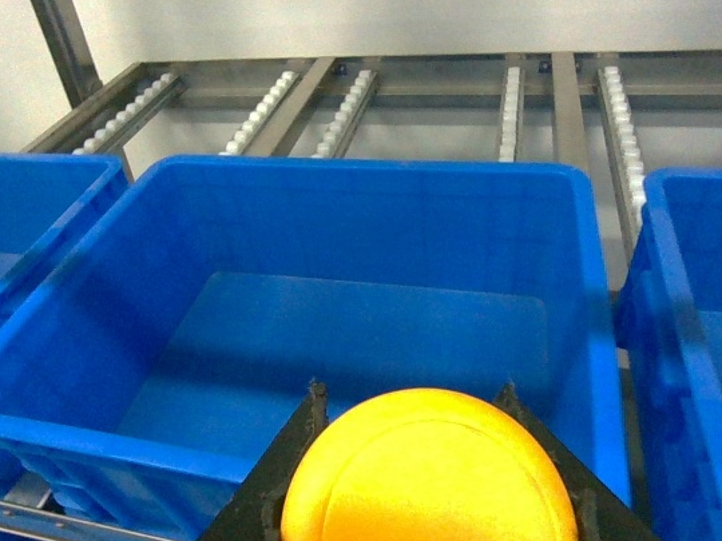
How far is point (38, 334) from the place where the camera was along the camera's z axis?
413mm

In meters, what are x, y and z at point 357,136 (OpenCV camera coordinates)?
(-0.009, -0.285, 1.160)

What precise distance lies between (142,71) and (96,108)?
0.168 metres

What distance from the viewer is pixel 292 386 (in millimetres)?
528

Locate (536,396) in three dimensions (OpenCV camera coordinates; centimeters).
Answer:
(15.8, 11.4, 48.2)

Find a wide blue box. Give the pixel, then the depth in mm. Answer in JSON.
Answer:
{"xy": [365, 175], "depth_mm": 509}

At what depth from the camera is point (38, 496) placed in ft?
1.469

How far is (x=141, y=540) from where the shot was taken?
0.424 metres

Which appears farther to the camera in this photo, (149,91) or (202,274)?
(149,91)

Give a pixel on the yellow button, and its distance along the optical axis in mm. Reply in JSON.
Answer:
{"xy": [431, 502], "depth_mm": 63}

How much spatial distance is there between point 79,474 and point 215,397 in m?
0.169

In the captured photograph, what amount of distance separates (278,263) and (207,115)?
738mm

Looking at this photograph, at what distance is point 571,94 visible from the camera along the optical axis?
86.9cm

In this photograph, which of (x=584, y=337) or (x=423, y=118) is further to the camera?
(x=423, y=118)

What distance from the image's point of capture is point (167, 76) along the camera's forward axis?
1.164m

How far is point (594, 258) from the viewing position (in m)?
0.389

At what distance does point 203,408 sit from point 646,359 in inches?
15.37

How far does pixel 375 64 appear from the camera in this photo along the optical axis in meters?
1.075

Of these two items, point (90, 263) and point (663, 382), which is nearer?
point (663, 382)
